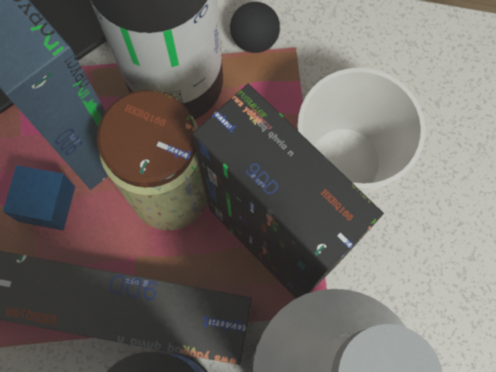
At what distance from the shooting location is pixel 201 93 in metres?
0.495

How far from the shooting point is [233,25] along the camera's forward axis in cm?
52.2

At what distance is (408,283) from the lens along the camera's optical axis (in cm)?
50.4

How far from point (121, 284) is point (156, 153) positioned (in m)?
0.119

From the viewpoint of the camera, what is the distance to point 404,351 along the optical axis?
19.6cm

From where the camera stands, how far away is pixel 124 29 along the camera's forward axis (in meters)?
0.389

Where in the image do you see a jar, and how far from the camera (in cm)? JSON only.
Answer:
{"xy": [153, 158], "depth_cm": 38.5}

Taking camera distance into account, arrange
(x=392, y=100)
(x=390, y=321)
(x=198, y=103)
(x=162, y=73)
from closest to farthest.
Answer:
(x=390, y=321) → (x=162, y=73) → (x=392, y=100) → (x=198, y=103)

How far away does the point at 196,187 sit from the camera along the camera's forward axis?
0.438 m

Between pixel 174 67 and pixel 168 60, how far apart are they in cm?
1.2

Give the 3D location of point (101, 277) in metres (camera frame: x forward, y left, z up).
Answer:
(0.463, 0.099, -0.063)

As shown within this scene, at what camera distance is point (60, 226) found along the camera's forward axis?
0.500 meters

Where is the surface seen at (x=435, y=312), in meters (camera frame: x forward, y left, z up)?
(0.498, -0.138, -0.093)

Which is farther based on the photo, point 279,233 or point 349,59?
point 349,59

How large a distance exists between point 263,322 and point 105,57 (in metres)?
0.245

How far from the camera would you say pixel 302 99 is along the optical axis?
53.8cm

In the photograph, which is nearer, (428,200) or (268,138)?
(268,138)

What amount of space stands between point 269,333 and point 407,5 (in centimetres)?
35.9
